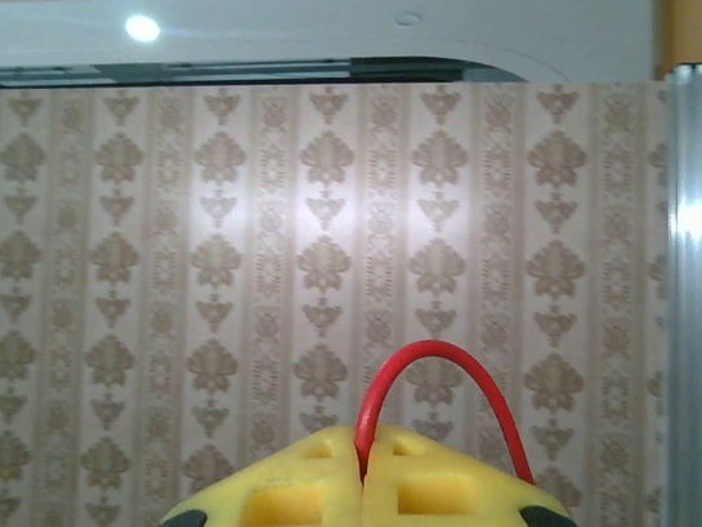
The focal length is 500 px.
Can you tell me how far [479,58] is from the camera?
2374 millimetres

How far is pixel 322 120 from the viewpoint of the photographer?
2.101ft

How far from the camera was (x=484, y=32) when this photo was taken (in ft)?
7.453

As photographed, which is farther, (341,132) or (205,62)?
(205,62)

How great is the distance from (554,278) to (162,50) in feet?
8.647

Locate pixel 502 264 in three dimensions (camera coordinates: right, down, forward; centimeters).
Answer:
(18.4, 0.1, 60.8)

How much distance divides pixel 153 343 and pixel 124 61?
253.3 centimetres

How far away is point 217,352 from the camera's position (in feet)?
2.125

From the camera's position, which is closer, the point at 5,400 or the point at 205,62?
the point at 5,400

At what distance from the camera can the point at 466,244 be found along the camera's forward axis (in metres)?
0.614

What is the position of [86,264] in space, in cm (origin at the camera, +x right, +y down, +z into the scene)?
(-35.3, 0.2, 67.2)

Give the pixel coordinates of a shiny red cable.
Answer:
(432, 348)

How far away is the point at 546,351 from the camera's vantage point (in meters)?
0.598

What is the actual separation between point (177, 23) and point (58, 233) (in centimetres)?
221.7

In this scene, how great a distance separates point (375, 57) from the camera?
2555 mm

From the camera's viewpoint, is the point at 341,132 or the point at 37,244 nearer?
the point at 341,132

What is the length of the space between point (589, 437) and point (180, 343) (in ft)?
1.694

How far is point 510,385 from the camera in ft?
1.976
